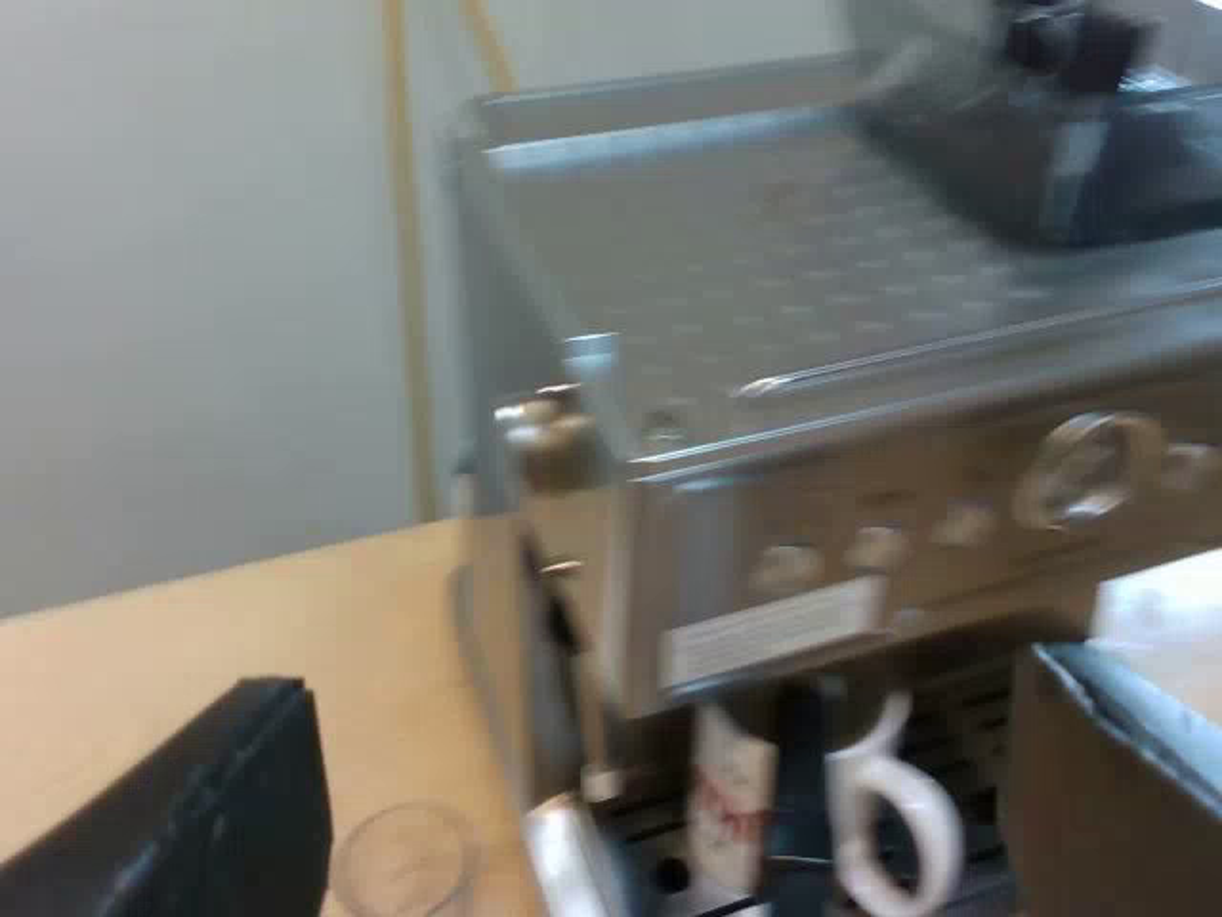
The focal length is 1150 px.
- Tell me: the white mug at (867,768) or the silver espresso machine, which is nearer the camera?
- the silver espresso machine
